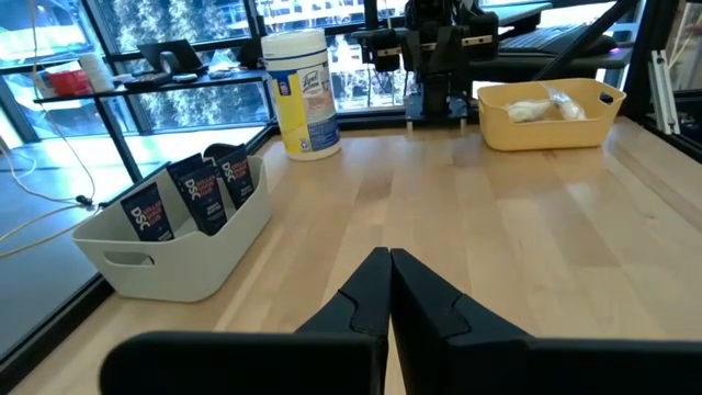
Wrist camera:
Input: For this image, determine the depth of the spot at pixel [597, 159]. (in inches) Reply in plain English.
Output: 20.7 inches from the camera.
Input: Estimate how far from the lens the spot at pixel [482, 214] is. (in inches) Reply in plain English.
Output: Roughly 17.3 inches from the viewpoint.
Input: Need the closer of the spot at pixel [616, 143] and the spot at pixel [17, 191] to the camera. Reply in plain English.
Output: Should be the spot at pixel [616, 143].
